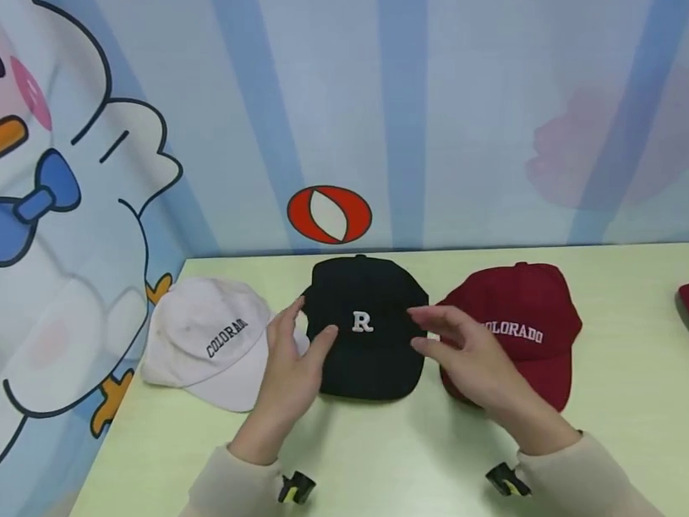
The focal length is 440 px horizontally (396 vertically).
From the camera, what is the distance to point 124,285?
23.81 inches

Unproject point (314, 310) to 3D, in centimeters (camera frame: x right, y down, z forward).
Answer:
(-4.4, 8.4, 64.4)

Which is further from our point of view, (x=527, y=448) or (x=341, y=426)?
(x=341, y=426)

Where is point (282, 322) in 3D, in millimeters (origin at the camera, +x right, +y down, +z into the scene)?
(-71, 81, 499)

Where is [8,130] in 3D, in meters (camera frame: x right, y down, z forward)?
(-0.312, -0.132, 0.400)

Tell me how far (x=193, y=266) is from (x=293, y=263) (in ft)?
0.605

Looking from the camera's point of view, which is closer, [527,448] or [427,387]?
[527,448]

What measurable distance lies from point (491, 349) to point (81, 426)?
48.9cm

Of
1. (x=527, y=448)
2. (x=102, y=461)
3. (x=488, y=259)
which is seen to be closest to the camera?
(x=527, y=448)

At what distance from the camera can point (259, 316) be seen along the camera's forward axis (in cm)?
65.4

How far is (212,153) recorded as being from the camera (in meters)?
0.648

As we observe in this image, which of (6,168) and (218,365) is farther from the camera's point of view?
(218,365)

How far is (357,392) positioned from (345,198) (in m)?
0.326

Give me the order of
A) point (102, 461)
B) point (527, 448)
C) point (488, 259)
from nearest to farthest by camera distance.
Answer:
point (527, 448) < point (102, 461) < point (488, 259)

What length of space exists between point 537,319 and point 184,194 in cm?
56.6

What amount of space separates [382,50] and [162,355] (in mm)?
525

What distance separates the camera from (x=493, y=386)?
38.6cm

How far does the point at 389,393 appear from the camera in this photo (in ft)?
1.898

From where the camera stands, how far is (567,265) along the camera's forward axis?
0.691 meters

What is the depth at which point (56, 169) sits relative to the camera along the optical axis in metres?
0.466

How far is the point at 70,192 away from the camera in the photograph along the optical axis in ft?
1.587

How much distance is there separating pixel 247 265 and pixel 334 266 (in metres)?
0.218

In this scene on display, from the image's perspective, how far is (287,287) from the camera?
744 millimetres
